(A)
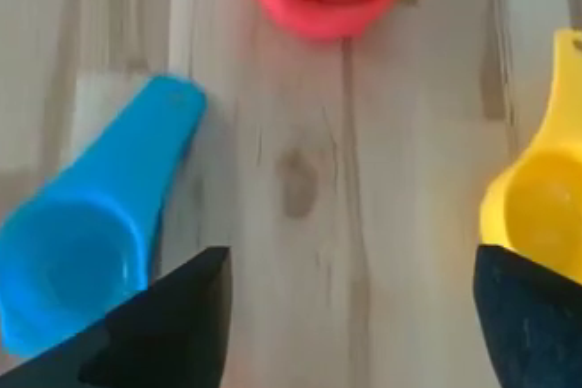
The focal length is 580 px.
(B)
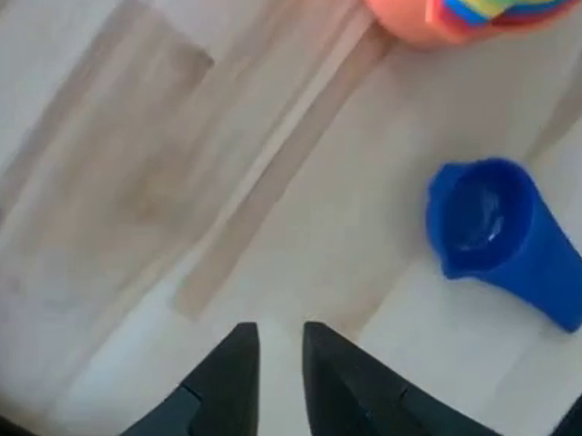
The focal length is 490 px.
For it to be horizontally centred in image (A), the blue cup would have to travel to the right.
